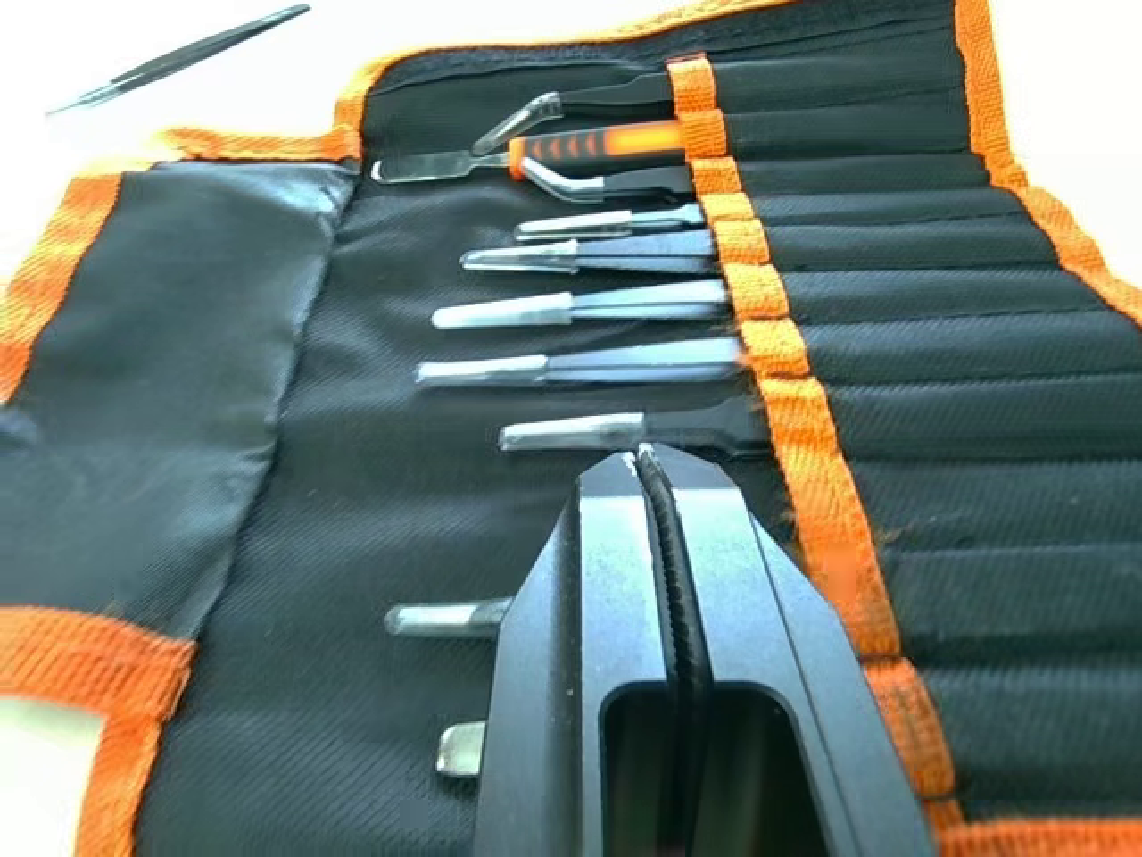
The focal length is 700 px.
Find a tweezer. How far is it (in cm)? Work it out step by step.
Position in the image: (687, 361)
Edge pixels: (418, 384), (736, 357)
Size in pixels = √((736 − 418)² + (384 − 357)²) = 319 px
Actual size ≈ 5.6 cm
Distance from the camera = focal length × actual size ÷ size in pixels = 700 × 5.6 ÷ 319 = 12.3 cm
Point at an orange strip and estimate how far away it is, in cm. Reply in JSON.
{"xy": [109, 668], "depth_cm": 8.8}
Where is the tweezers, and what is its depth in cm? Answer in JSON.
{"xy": [684, 706], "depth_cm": 6.0}
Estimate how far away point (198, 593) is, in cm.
9.8
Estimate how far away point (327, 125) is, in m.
0.184
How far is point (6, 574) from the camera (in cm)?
9.7
